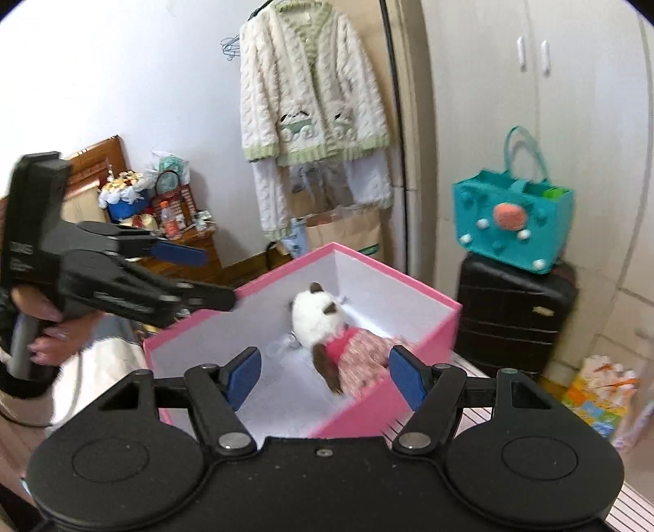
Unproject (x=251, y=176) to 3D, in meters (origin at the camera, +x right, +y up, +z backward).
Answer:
(-0.393, 0.589, -1.561)

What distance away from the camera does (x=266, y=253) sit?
1.845 meters

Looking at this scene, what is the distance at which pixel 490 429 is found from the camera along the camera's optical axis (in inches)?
2.13

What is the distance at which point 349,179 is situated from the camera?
50.64 inches

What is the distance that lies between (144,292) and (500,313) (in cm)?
84.2

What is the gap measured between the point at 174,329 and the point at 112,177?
1262mm

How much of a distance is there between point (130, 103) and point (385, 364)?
1.557 m

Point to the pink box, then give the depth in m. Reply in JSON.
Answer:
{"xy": [360, 413], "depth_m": 0.238}

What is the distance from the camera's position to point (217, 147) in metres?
1.384

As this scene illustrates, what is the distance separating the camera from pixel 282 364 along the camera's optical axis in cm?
39.7

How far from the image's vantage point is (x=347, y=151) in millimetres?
1083

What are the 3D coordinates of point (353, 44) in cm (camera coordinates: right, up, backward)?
(11.1, 89.3, -87.0)

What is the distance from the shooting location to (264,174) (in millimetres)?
1064

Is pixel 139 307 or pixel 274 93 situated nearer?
pixel 139 307

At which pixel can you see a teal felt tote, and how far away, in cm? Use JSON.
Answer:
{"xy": [512, 225], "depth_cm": 62.8}

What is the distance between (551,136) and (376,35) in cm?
75.0

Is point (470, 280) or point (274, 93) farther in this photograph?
point (274, 93)

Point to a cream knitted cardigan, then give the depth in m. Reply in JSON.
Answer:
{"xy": [310, 94], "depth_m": 0.915}

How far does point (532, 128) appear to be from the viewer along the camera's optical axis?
24.28 inches

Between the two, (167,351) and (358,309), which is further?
(358,309)

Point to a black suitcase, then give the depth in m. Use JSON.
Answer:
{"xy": [510, 323], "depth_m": 0.730}
